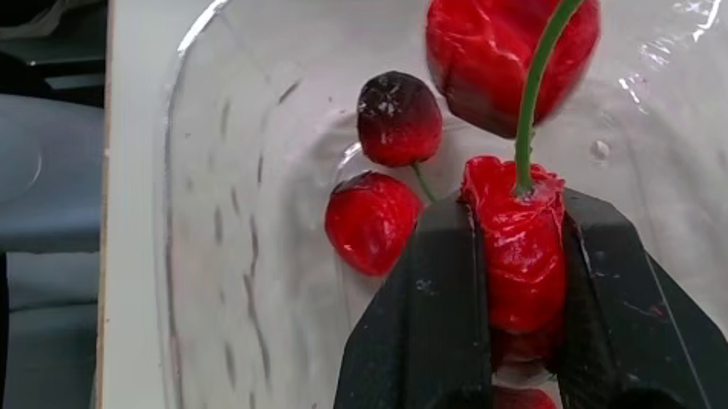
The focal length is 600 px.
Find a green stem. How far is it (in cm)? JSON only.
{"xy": [415, 166], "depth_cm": 20.1}
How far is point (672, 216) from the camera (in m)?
0.20
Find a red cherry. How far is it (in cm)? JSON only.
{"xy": [370, 212], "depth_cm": 18.1}
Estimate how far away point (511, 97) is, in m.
0.08
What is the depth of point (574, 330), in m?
0.07
